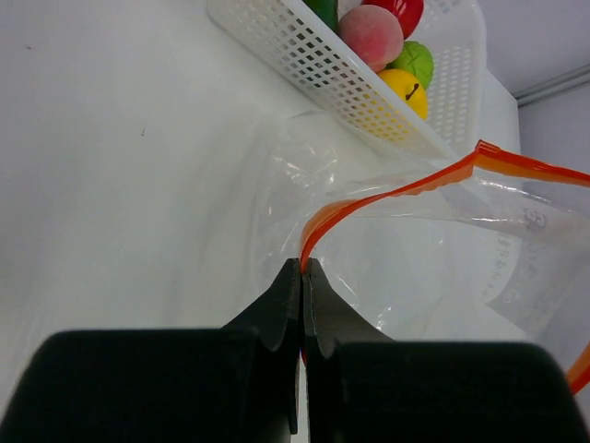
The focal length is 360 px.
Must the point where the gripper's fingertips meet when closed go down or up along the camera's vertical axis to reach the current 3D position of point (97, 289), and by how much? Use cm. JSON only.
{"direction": "down", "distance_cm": 2.6}

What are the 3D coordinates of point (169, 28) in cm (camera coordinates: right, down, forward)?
(-11.1, -16.5, 30.3)

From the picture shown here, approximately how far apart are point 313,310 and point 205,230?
222 millimetres

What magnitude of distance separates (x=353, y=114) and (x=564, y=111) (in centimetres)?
66.8

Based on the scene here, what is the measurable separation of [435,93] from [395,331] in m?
0.31

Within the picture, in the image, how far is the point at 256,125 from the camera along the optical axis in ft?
1.13

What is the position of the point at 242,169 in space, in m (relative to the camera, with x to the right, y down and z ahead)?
(-0.052, -0.048, 0.328)

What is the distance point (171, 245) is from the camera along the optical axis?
0.28 metres

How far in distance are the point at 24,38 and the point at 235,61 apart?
16.3 centimetres

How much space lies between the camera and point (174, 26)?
1.007 ft

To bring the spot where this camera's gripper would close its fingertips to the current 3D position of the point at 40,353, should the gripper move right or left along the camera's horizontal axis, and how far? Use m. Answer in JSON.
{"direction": "left", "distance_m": 0.026}

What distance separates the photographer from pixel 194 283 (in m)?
0.28

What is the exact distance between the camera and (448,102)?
17.88 inches

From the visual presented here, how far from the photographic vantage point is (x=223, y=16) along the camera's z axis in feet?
1.04

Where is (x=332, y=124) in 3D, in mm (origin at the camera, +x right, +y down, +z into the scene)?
(37, -112, 413)

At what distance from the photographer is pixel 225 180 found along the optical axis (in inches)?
12.42

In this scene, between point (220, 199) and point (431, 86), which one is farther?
point (431, 86)

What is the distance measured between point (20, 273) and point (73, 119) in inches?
4.25

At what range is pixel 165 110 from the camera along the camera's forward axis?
11.44 inches

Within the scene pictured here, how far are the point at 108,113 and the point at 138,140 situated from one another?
0.091 feet

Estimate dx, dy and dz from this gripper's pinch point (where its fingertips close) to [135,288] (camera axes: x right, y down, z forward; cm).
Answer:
(-11.9, 2.8, 10.7)

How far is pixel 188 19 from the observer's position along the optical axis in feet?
1.04

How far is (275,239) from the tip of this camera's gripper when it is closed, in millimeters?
192

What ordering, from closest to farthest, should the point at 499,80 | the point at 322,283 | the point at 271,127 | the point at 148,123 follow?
the point at 322,283 < the point at 148,123 < the point at 271,127 < the point at 499,80

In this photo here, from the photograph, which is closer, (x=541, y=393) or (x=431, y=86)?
(x=541, y=393)

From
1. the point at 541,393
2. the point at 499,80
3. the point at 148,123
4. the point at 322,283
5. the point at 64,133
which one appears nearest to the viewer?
the point at 541,393

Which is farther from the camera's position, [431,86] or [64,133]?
[431,86]
